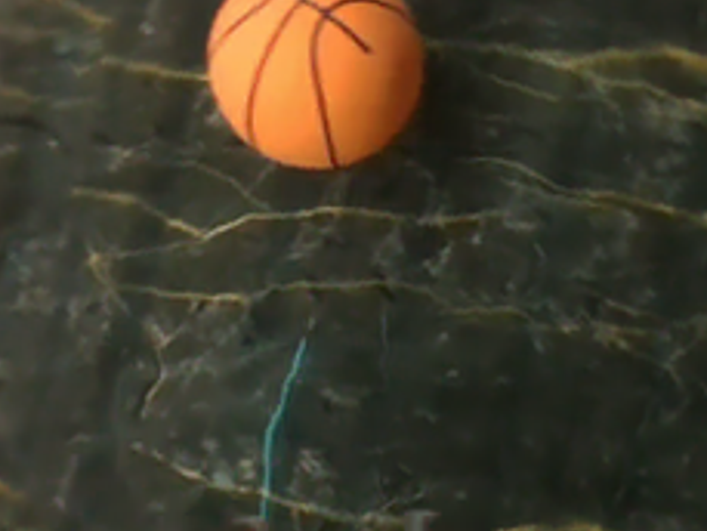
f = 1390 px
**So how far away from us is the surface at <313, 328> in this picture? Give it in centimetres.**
42.9 cm.

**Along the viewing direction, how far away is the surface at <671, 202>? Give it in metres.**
0.424 m.

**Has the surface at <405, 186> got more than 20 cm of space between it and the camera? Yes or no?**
Yes.

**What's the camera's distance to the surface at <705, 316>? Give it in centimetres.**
42.7 cm.

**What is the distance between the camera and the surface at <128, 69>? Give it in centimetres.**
42.4 cm.

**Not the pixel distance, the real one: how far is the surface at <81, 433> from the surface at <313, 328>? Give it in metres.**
0.078 m.

